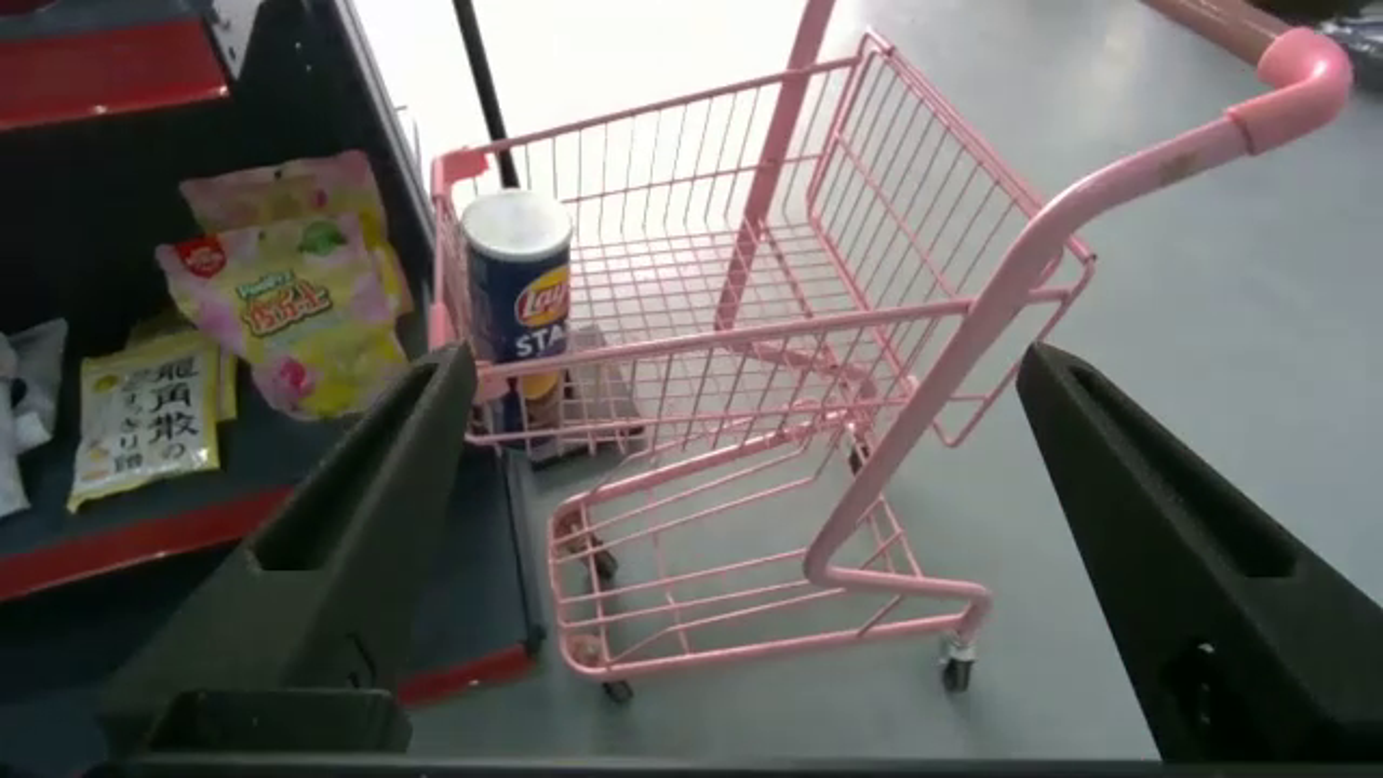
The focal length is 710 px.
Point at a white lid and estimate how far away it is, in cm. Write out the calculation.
Location: (515, 223)
Edge pixels: (461, 225), (571, 225)
Size in pixels = 571 − 461 = 110 px
Actual size ≈ 6.7 cm
Depth = focal length × actual size ÷ size in pixels = 710 × 6.7 ÷ 110 = 43.2 cm
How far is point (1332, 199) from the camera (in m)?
1.758
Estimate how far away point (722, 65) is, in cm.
218.1
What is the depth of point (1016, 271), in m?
0.435
